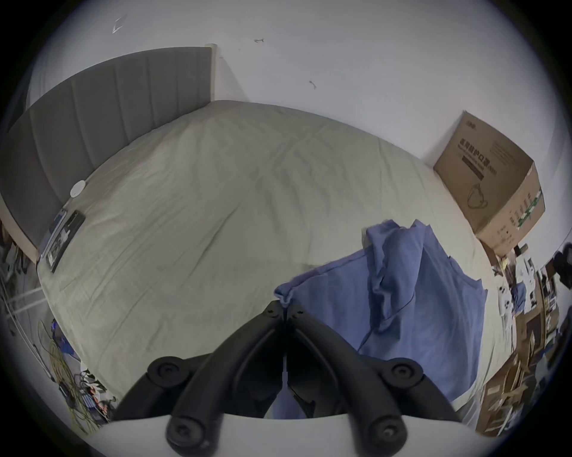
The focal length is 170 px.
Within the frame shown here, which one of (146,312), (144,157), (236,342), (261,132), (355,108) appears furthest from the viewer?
(355,108)

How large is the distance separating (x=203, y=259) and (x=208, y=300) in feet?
0.188

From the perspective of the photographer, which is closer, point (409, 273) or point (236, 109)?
point (409, 273)

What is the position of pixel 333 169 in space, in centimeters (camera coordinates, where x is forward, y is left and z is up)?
(41.0, -12.2, 15.2)

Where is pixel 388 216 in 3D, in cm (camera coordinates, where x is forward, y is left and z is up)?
(33.6, -22.9, 2.7)

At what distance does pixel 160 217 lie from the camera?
0.773 ft

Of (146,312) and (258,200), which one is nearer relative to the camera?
(146,312)

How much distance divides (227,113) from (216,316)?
0.773m

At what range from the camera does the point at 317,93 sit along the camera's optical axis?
72.1 centimetres

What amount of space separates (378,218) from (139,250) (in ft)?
1.454

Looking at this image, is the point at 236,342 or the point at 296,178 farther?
the point at 296,178

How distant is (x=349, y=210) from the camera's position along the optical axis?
321mm

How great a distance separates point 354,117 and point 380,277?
0.926m

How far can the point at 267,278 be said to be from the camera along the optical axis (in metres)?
0.212

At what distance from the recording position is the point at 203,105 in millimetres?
714

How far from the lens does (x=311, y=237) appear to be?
0.864ft

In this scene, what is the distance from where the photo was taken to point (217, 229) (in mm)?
244

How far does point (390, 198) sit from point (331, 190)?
0.175m

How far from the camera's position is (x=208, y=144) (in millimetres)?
398

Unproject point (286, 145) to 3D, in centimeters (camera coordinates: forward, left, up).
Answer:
(45.0, 0.0, 23.8)

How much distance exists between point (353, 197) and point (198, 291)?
1.115 feet

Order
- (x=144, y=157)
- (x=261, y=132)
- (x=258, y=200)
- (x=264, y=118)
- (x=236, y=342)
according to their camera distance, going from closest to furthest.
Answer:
(x=236, y=342), (x=258, y=200), (x=144, y=157), (x=261, y=132), (x=264, y=118)

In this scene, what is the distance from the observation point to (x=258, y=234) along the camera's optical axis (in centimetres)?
25.1
